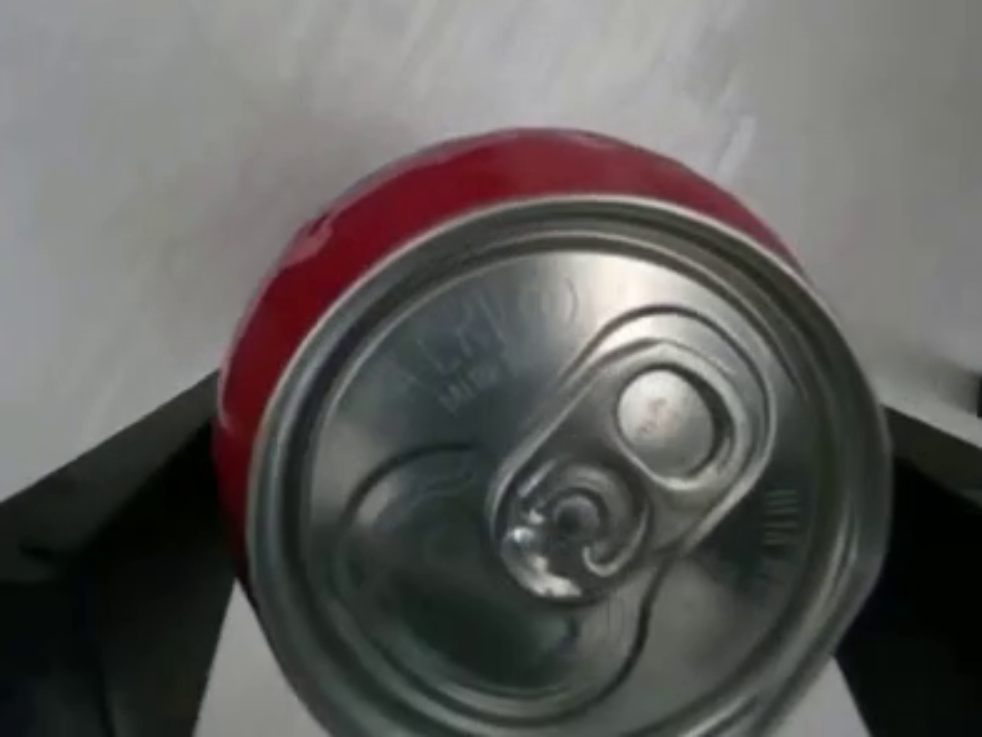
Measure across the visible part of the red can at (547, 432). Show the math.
Actual size ≈ 6.0 cm
Edge pixels: (218, 432), (883, 432)
Size in the image = 883 − 218 = 665 px
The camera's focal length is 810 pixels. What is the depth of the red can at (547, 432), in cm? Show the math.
Depth = focal length × actual size / size in the image = 810 × 6.0 / 665 = 7.3 cm
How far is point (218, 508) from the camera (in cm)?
9.0
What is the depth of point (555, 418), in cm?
6.9
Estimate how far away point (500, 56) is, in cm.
17.9
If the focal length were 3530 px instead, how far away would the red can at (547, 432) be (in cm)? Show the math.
Depth = focal length × actual size / size in the image = 3530 × 6.0 / 665 = 31.8 cm
